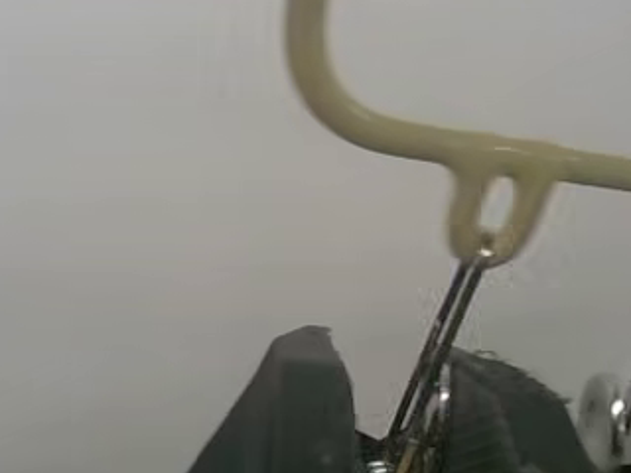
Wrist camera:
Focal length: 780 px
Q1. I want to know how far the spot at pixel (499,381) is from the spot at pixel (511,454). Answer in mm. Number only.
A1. 14

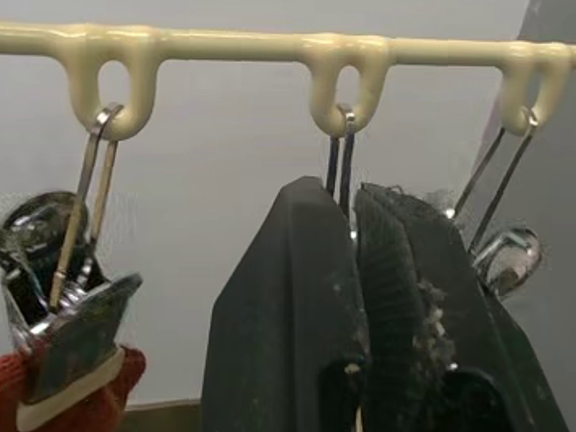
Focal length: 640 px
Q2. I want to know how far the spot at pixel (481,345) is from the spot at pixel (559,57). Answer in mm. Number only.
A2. 85

